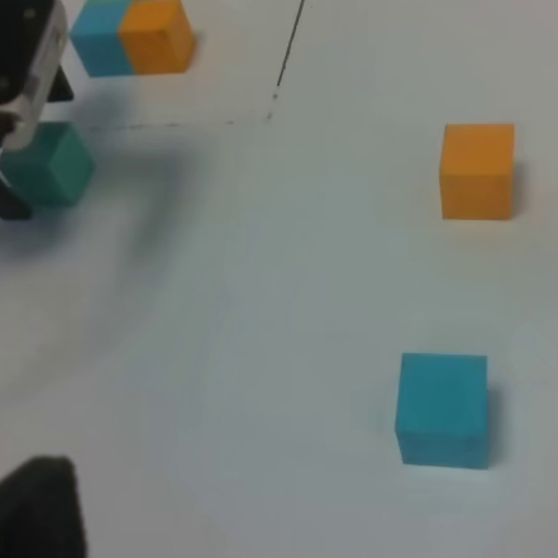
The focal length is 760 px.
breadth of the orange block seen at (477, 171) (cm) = 4.1
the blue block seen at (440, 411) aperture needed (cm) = 4.2
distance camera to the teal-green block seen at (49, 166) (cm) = 51.0
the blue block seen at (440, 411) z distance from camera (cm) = 35.2
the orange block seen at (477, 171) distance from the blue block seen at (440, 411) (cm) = 15.1
